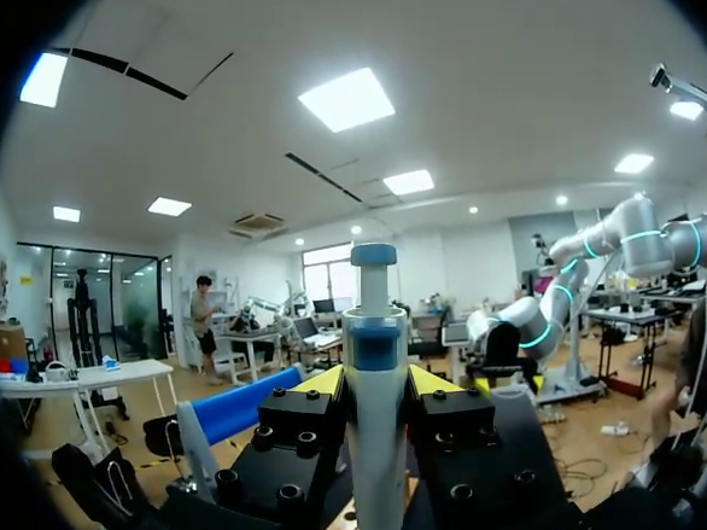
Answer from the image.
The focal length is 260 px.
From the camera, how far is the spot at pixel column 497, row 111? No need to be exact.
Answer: It's roughly 1.8 meters from the lens.
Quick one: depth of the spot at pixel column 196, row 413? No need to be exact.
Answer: The camera is 0.3 meters from the spot at pixel column 196, row 413.
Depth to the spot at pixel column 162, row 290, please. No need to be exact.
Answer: About 4.7 meters.
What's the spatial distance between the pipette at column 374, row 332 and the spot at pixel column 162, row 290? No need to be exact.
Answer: Looks like 6.4 meters.
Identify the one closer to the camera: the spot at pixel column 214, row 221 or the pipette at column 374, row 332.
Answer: The pipette at column 374, row 332, by the look of it.
